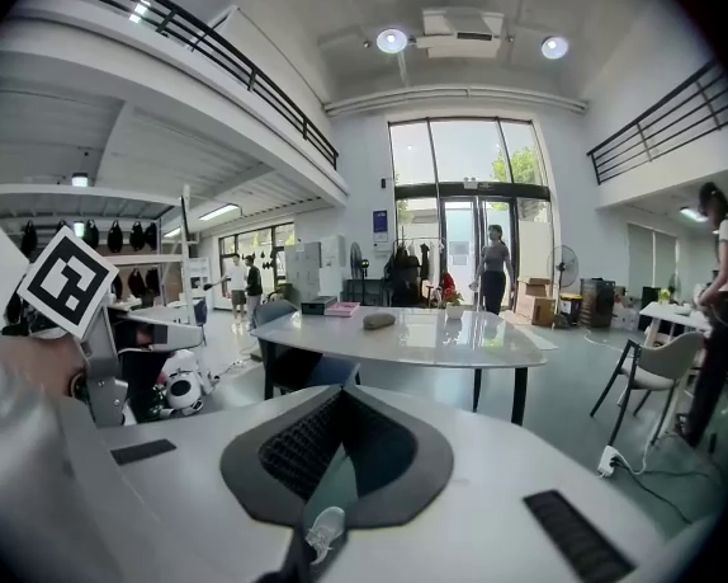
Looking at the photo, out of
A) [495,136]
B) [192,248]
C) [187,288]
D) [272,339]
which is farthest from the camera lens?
[192,248]

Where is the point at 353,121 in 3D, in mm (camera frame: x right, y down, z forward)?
(-170, -4056, 3664)

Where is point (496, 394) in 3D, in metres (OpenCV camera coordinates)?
(1.231, 0.931, 1.465)

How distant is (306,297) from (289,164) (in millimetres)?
2683

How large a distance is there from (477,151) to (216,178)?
204.31 inches

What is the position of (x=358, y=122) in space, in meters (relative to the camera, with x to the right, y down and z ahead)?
(-0.050, -3.991, 3.655)

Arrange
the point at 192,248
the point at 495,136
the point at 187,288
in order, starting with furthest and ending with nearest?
the point at 192,248, the point at 495,136, the point at 187,288

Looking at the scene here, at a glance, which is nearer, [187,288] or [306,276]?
[187,288]

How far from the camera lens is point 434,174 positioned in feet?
12.115

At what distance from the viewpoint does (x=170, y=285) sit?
415.7 cm

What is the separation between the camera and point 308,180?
102.67 inches

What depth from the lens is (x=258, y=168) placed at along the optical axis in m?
2.294

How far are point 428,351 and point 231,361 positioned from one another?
2794mm

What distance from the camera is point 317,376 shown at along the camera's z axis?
3.162 ft

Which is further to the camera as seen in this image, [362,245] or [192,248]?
[192,248]

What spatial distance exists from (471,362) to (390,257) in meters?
3.505

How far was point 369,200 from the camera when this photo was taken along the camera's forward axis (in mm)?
3864

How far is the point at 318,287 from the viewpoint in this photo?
3961 mm

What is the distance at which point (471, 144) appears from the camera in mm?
3411

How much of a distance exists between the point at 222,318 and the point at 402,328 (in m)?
5.374

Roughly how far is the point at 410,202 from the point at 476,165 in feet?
5.679

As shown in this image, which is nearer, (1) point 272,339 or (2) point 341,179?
(1) point 272,339

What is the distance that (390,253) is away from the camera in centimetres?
386.8
